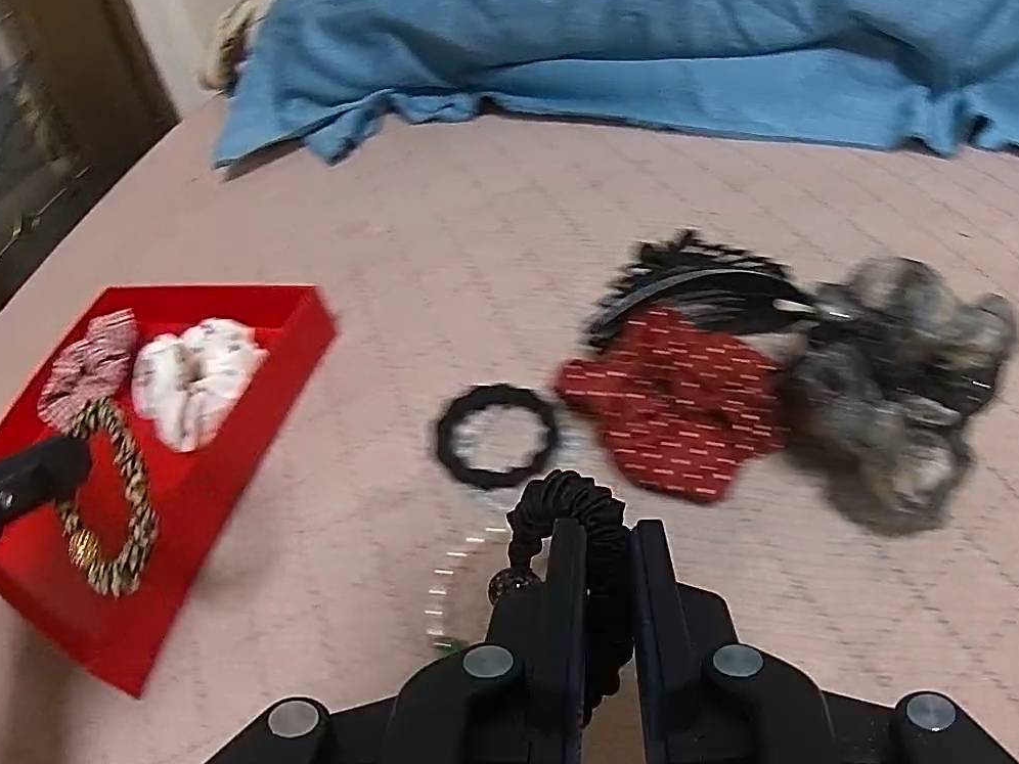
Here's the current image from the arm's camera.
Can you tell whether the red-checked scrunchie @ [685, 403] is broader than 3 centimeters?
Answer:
yes
